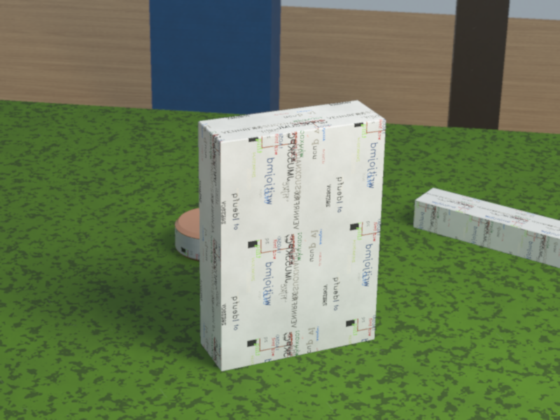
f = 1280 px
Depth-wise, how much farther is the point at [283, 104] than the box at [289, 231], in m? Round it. Roughly 3.5 m
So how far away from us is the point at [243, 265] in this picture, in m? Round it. Roughly 1.2 m
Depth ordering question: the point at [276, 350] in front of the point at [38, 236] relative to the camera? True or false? True
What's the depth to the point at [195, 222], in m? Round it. Roughly 1.5 m
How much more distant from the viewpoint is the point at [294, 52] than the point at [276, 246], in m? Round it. Roughly 4.1 m
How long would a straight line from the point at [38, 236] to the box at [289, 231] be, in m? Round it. Roughly 0.4 m
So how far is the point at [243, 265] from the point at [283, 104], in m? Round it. Roughly 3.6 m
